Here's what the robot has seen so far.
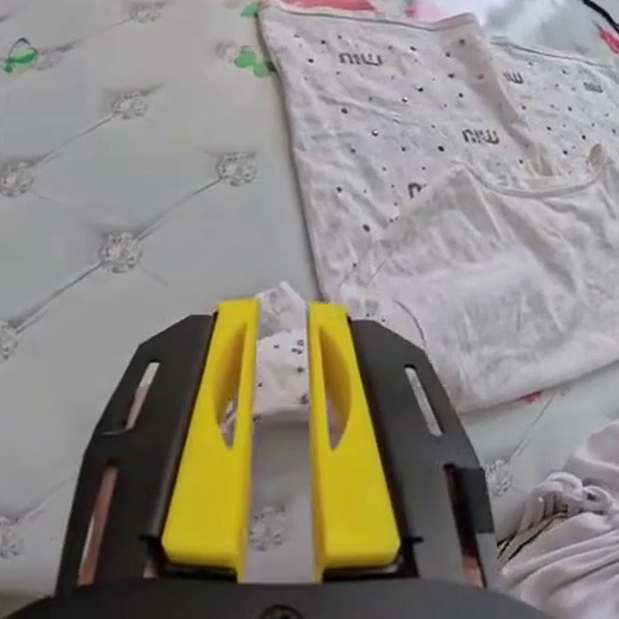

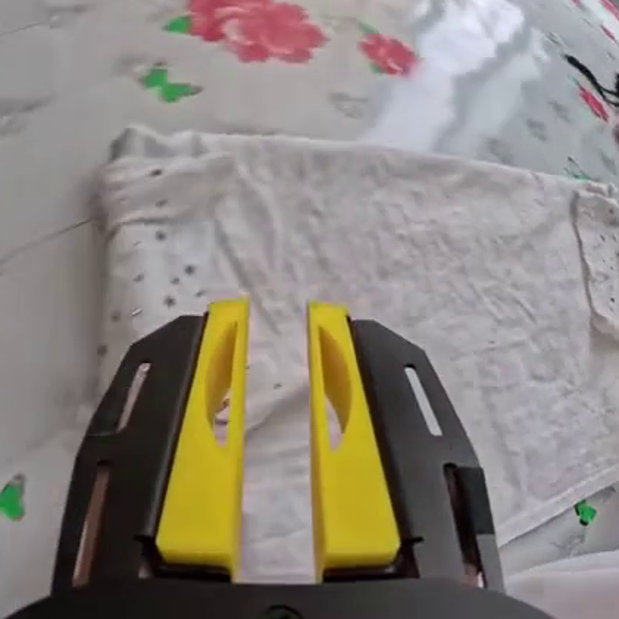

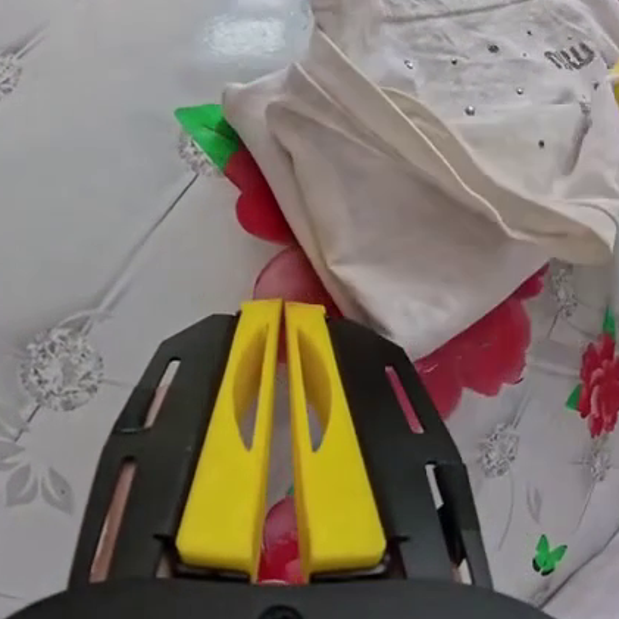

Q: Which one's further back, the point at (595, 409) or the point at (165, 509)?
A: point at (595, 409)
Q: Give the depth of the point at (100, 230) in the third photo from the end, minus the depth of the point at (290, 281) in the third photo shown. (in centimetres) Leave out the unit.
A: 11.5
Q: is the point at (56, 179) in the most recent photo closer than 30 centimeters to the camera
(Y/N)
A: Y
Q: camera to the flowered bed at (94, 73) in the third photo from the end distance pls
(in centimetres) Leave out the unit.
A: 34.0
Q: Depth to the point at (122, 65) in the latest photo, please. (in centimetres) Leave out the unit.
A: 17.4
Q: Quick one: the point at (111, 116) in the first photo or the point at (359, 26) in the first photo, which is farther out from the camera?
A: point at (359, 26) in the first photo
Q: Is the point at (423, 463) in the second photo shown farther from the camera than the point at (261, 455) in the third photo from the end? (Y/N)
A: N
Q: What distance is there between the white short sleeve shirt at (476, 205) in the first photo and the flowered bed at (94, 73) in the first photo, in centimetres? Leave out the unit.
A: 41.0
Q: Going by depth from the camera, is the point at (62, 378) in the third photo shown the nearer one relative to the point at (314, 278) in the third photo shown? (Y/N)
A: Y
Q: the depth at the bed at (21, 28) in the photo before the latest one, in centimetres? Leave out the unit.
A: 28.0
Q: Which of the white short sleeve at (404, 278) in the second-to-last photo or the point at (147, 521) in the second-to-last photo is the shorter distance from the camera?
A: point at (147, 521) in the second-to-last photo
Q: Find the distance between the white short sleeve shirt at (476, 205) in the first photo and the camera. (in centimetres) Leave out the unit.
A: 39.4
